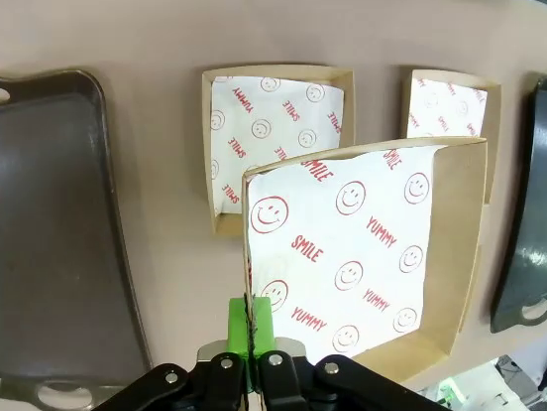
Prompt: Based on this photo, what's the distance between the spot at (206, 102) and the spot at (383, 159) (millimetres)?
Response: about 181 millimetres

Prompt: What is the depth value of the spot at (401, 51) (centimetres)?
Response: about 32.6 centimetres

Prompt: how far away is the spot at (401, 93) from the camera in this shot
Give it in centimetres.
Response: about 34.1 centimetres

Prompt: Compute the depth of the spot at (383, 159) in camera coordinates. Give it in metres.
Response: about 0.166 metres

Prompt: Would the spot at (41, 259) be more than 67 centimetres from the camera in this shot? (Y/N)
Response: N

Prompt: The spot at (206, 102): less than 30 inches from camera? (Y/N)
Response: Y

